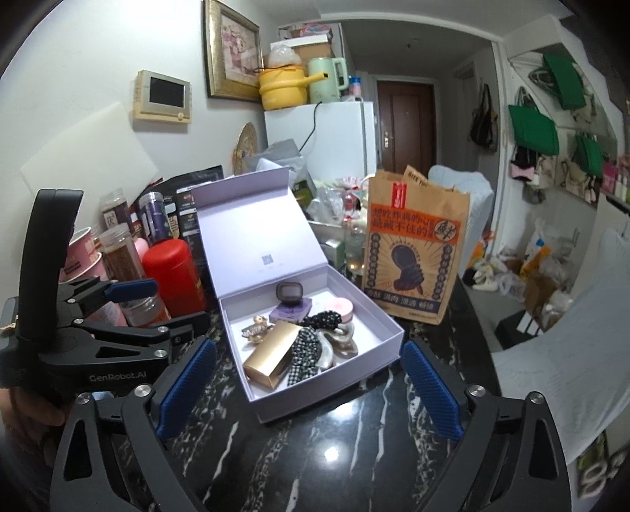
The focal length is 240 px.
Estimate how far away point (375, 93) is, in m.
2.88
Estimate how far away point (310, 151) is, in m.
1.02
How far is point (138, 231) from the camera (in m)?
0.46
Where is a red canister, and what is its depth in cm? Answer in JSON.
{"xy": [167, 262], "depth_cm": 37.4}
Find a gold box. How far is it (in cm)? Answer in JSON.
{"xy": [270, 358], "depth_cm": 31.1}
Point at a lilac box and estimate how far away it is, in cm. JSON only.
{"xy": [259, 239], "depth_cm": 47.6}
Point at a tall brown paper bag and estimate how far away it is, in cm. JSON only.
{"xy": [416, 219], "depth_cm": 32.0}
